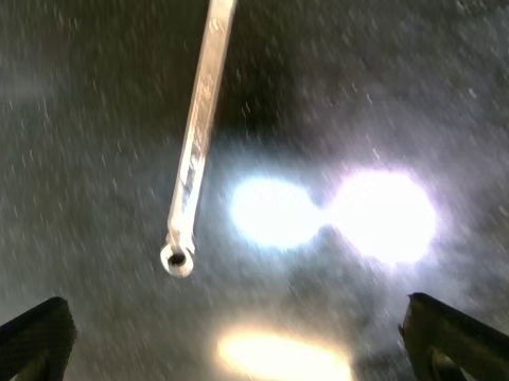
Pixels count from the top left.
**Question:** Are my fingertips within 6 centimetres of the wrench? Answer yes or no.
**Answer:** No

